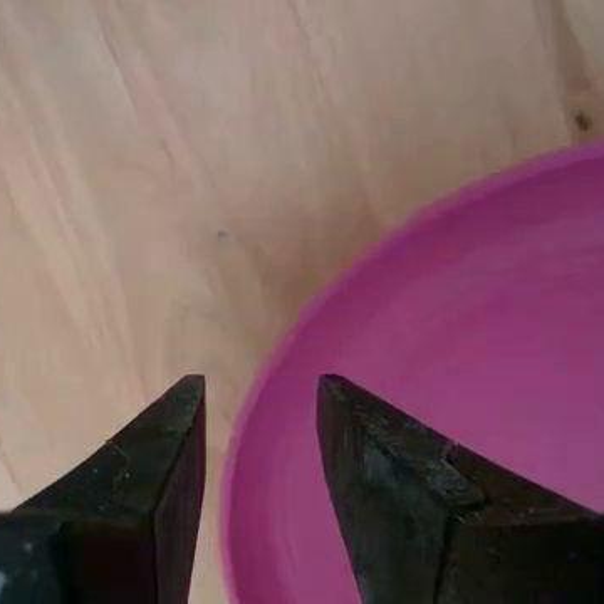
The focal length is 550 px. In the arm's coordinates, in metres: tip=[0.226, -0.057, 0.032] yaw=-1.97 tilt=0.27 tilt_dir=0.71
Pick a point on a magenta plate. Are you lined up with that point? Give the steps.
Magenta plate: at (541, 319)
Going straight down, the gripper lands at: (294, 350)
Offset right in the image: about 0.057 m
Offset up in the image: about 0.011 m
Image right, in the arm's axes = (cos(yaw), sin(yaw)) = (cos(-1.97), sin(-1.97)) = (-0.389, -0.921)
Image up, in the arm's axes = (-sin(yaw), cos(yaw)) = (0.921, -0.389)
Move = offset right * image right + offset up * image up = 0.057 * (-0.389, -0.921) + 0.011 * (0.921, -0.389) = (-0.012, -0.057) m
New position = tip + move = (0.226, -0.057) + (-0.012, -0.057) = (0.214, -0.114) m
Distance to move = sqrt((-0.012)^2 + (-0.057)^2) = 0.058 m
Lined up (within 0.02 m)? 0.058 >= 0.02, so no
